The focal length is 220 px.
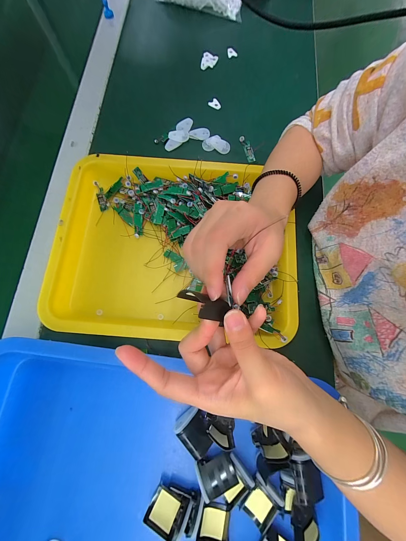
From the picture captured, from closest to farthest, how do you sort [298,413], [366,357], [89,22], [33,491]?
[298,413] < [366,357] < [33,491] < [89,22]

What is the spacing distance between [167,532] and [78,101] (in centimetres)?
71.7

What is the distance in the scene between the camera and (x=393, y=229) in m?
0.198

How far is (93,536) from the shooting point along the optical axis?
0.234 meters

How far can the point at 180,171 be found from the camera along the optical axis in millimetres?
332

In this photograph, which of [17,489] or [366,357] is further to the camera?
[17,489]

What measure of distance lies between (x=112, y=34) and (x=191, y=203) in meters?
0.452

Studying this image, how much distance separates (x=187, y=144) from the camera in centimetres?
37.4

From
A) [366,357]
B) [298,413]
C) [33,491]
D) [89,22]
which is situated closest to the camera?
[298,413]

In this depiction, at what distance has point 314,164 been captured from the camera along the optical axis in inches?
10.78

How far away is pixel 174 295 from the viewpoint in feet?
0.992

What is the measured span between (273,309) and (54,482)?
0.328 meters

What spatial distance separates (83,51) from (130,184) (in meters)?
1.111

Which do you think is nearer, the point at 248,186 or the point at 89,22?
the point at 248,186

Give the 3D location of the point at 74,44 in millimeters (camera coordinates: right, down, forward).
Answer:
(-554, -973, 927)

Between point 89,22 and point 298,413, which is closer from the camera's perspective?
point 298,413

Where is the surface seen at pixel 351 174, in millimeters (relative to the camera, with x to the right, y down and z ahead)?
(158, -102, 229)

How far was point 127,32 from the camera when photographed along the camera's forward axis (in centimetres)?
46.3

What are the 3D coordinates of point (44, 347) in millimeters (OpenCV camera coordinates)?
(-185, 90, 252)

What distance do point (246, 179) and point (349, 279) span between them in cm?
19.6

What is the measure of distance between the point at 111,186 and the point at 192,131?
17.0 cm

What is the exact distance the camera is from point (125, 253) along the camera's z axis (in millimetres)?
323

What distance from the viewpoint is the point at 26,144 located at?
0.664 meters
